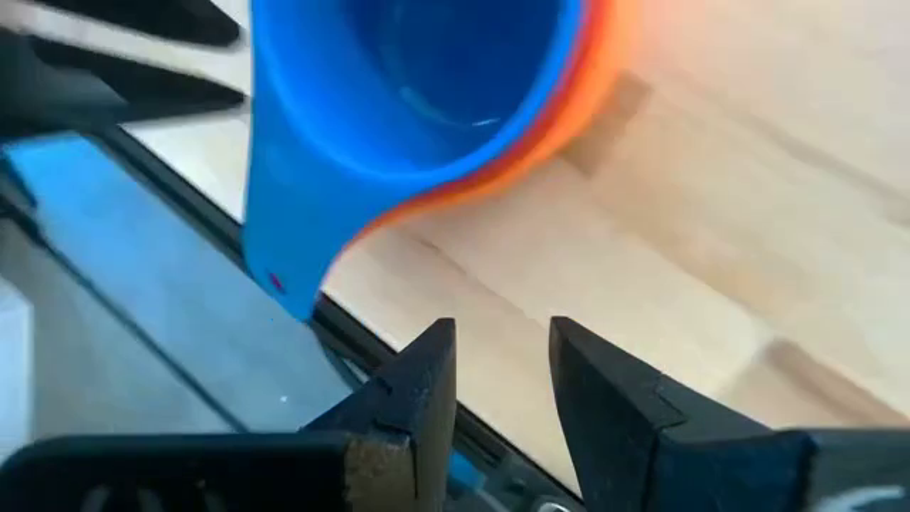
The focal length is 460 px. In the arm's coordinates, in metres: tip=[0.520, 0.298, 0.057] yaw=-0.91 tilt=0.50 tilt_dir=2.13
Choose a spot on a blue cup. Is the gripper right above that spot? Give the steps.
Blue cup: at (405, 84)
Spot straight below the gripper: (572, 272)
Error right in the picture ≈ -0.052 m
Error up in the picture ≈ 0.059 m
Picture right, in the arm's axes = (cos(yaw), sin(yaw)) = (cos(-0.91), sin(-0.91)) = (0.614, -0.790)
Picture up, in the arm's axes = (-sin(yaw), cos(yaw)) = (0.790, 0.614)
Move = error right · picture right + error up · picture up = -0.052 · (0.614, -0.790) + 0.059 · (0.790, 0.614) = (0.015, 0.077) m
Goal = tip + move = (0.520, 0.298) + (0.015, 0.077) = (0.535, 0.375) m
Distance to move = √(0.015² + 0.077²) = 0.078 m
Lined up (within 0.02 m)? 0.078 ≥ 0.02, so no
